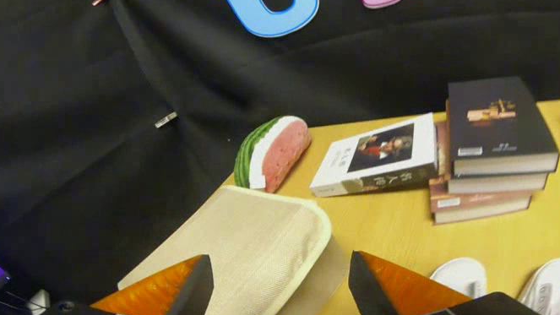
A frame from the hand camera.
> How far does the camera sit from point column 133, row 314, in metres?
Around 0.078 metres.
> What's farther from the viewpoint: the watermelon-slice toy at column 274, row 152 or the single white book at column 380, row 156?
The watermelon-slice toy.
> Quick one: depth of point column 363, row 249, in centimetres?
Around 42.4 centimetres.
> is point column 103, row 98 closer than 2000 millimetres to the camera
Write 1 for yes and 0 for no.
1
